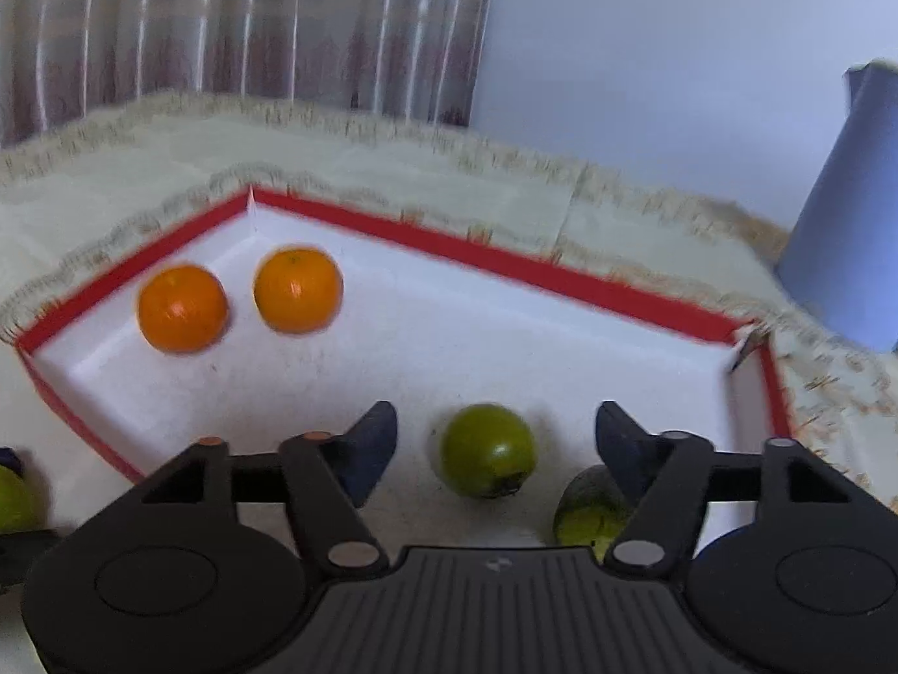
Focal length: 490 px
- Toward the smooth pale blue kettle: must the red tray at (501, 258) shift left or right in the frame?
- right
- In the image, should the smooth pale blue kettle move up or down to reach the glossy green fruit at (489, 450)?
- down
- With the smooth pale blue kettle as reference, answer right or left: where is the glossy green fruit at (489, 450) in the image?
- left
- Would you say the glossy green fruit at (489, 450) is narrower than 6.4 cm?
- yes
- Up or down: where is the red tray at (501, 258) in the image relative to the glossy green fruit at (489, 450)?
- up
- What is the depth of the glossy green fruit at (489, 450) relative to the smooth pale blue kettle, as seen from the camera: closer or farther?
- closer
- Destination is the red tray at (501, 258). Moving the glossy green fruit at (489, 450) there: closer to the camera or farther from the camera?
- farther
